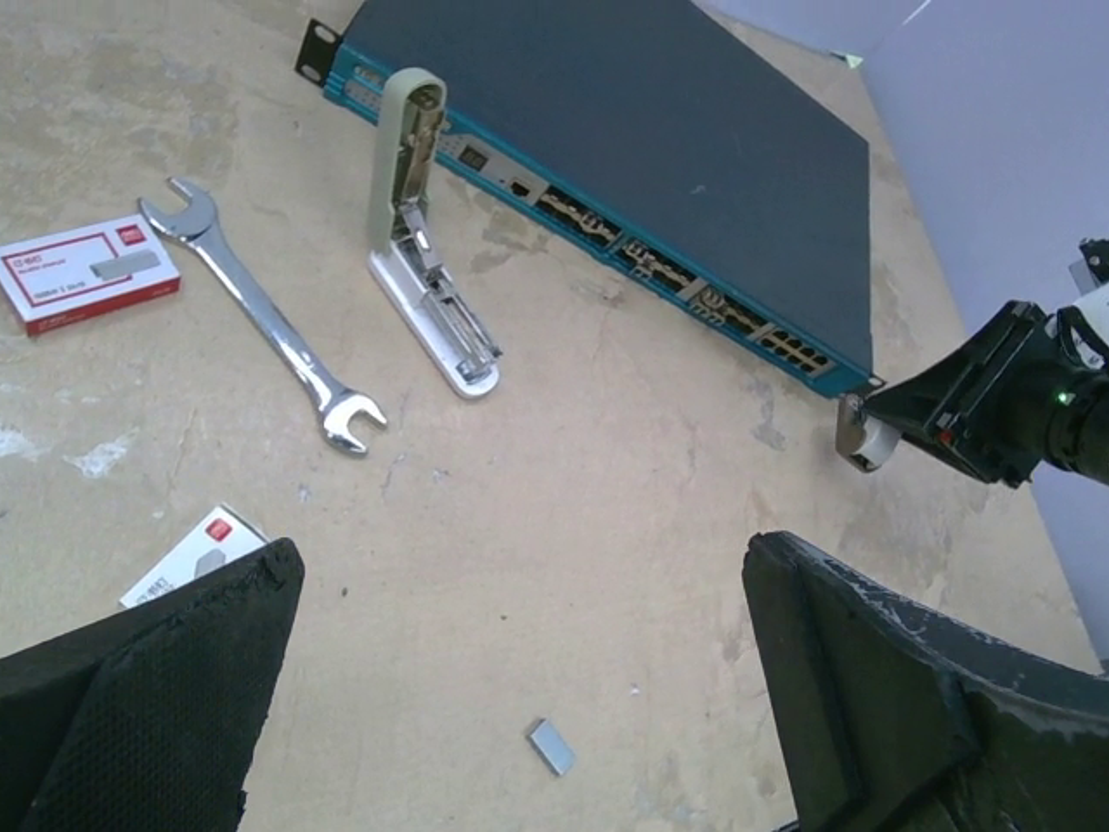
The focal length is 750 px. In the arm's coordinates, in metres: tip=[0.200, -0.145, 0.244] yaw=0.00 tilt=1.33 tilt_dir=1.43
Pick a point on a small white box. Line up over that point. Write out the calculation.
Small white box: at (193, 555)
Going straight down, the gripper lands at: (285, 681)
Error right in the picture ≈ -0.049 m
Error up in the picture ≈ 0.046 m
Picture right, in the arm's axes = (cos(yaw), sin(yaw)) = (cos(0.00), sin(0.00)) = (1.000, 0.000)
Picture up, in the arm's axes = (-sin(yaw), cos(yaw)) = (0.000, 1.000)
Move = error right × picture right + error up × picture up = -0.049 × (1.000, 0.000) + 0.046 × (0.000, 1.000) = (-0.049, 0.046) m
New position = tip + move = (0.200, -0.145) + (-0.049, 0.046) = (0.151, -0.099) m
Length of the move = √((-0.049)² + 0.046²) = 0.067 m
Lined up before the move (within 0.02 m)? 0.067 ≥ 0.02, so no
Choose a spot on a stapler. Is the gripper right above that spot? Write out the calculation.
Stapler: at (420, 260)
Going straight down, the gripper lands at: (285, 681)
Error right in the picture ≈ 0.028 m
Error up in the picture ≈ 0.220 m
Picture right, in the arm's axes = (cos(yaw), sin(yaw)) = (cos(0.00), sin(0.00)) = (1.000, 0.000)
Picture up, in the arm's axes = (-sin(yaw), cos(yaw)) = (0.000, 1.000)
Move = error right × picture right + error up × picture up = 0.028 × (1.000, 0.000) + 0.220 × (0.000, 1.000) = (0.028, 0.220) m
New position = tip + move = (0.200, -0.145) + (0.028, 0.220) = (0.228, 0.075) m
Length of the move = √(0.028² + 0.220²) = 0.222 m
Lined up (within 0.02 m)? 0.222 ≥ 0.02, so no
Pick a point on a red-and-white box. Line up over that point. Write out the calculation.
Red-and-white box: at (82, 271)
Going straight down, the gripper lands at: (285, 681)
Error right in the picture ≈ -0.122 m
Error up in the picture ≈ 0.166 m
Picture right, in the arm's axes = (cos(yaw), sin(yaw)) = (cos(0.00), sin(0.00)) = (1.000, 0.000)
Picture up, in the arm's axes = (-sin(yaw), cos(yaw)) = (0.000, 1.000)
Move = error right × picture right + error up × picture up = -0.122 × (1.000, 0.000) + 0.166 × (0.000, 1.000) = (-0.122, 0.166) m
New position = tip + move = (0.200, -0.145) + (-0.122, 0.166) = (0.078, 0.021) m
Length of the move = √((-0.122)² + 0.166²) = 0.206 m
Lined up before the move (within 0.02 m)? 0.206 ≥ 0.02, so no
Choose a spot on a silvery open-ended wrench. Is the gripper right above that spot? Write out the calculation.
Silvery open-ended wrench: at (262, 312)
Going straight down, the gripper lands at: (285, 681)
Error right in the picture ≈ -0.043 m
Error up in the picture ≈ 0.178 m
Picture right, in the arm's axes = (cos(yaw), sin(yaw)) = (cos(0.00), sin(0.00)) = (1.000, 0.000)
Picture up, in the arm's axes = (-sin(yaw), cos(yaw)) = (0.000, 1.000)
Move = error right × picture right + error up × picture up = -0.043 × (1.000, 0.000) + 0.178 × (0.000, 1.000) = (-0.043, 0.178) m
New position = tip + move = (0.200, -0.145) + (-0.043, 0.178) = (0.157, 0.033) m
Length of the move = √((-0.043)² + 0.178²) = 0.183 m
Lined up (within 0.02 m)? 0.183 ≥ 0.02, so no
